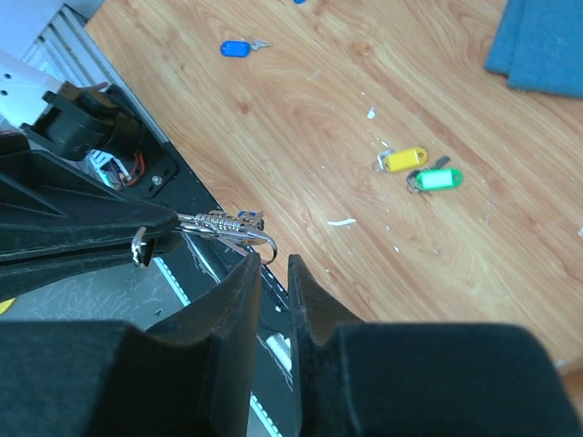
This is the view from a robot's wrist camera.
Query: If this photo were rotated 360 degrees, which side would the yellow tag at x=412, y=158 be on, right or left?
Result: Right
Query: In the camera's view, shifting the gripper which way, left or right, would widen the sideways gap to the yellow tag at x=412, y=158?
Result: Left
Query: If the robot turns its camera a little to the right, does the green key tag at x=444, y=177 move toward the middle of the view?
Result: Yes
